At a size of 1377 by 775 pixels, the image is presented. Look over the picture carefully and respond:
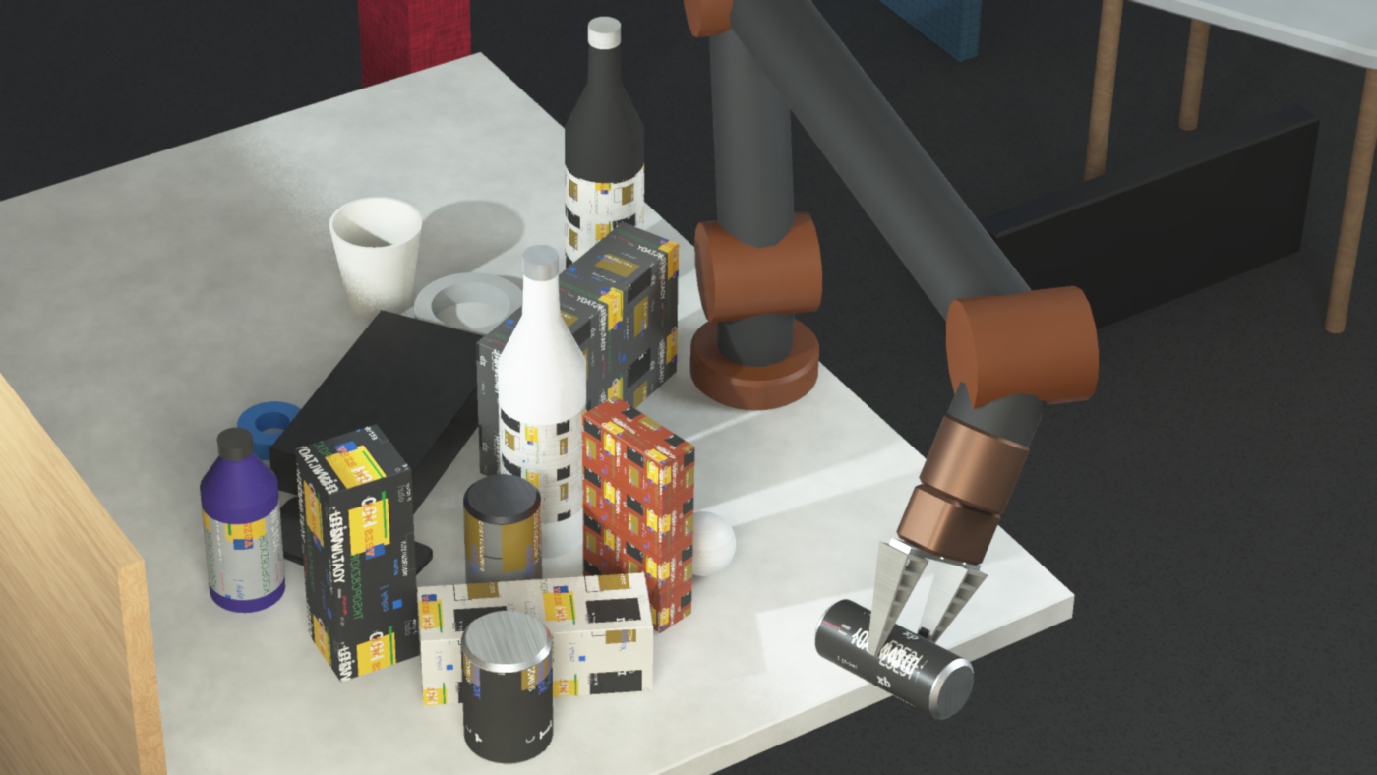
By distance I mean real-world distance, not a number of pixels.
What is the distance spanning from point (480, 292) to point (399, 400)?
230 millimetres

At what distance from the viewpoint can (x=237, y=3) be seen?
17.451 feet

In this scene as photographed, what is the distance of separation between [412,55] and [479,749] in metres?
1.65

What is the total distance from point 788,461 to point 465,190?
54.2cm

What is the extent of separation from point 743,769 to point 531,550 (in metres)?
1.18

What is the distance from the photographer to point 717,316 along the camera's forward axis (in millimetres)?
3056

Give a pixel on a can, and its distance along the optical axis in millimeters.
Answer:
[507, 686], 2673 millimeters

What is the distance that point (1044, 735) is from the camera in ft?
13.11

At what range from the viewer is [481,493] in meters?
2.82

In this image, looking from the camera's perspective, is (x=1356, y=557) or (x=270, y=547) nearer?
(x=270, y=547)

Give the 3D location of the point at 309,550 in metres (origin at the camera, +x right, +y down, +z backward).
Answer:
(-0.317, 0.136, -2.777)

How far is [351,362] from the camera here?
10.123 feet

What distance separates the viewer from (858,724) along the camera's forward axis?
400.6 cm

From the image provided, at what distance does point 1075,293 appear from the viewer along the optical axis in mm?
2677

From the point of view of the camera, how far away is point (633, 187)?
124.53 inches

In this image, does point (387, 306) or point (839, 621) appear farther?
point (387, 306)

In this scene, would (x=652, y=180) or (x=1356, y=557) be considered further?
(x=652, y=180)

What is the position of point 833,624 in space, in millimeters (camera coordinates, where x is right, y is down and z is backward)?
(119, 194, -2723)
